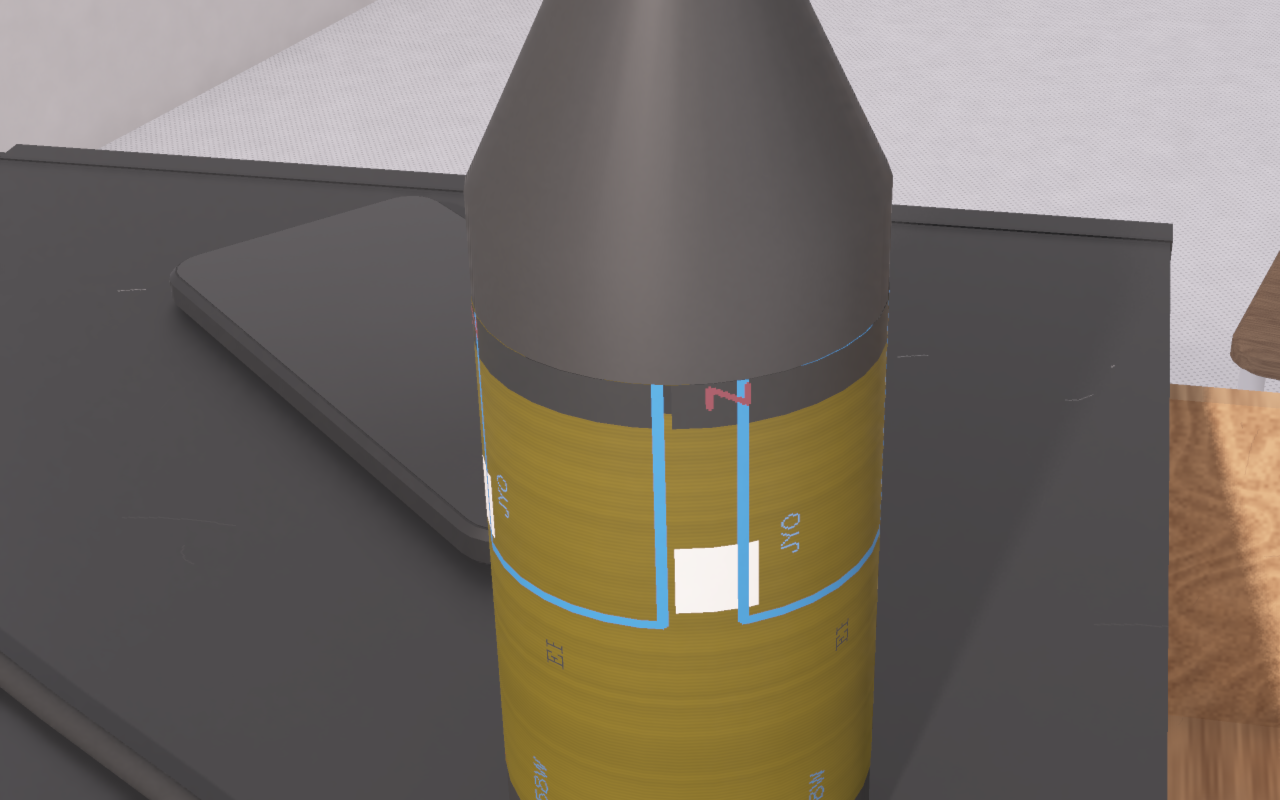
Estimate the distance between the camera and the spot at pixel <384, 582>.
(1) 20.7 cm (2) 37.6 cm (3) 11.4 cm

(2) 37.6 cm

How much distance lies between the spot at pixel <504, 799> and the spot at pixel <841, 43>, point to point?
(1) 413.1 cm (2) 708.8 cm

(1) 413.1 cm

Need depth of the spot at pixel <333, 733> from the camera.
(1) 33.8 cm (2) 8.6 cm (3) 17.1 cm

(1) 33.8 cm

I'm wondering how far the spot at pixel <1076, 57> is from the spot at pixel <466, 303>.
(1) 395.5 cm (2) 734.5 cm

(1) 395.5 cm

Give me the depth of the spot at pixel <466, 303>.
(1) 195.3 cm (2) 403.4 cm (3) 45.8 cm (4) 94.5 cm

(3) 45.8 cm

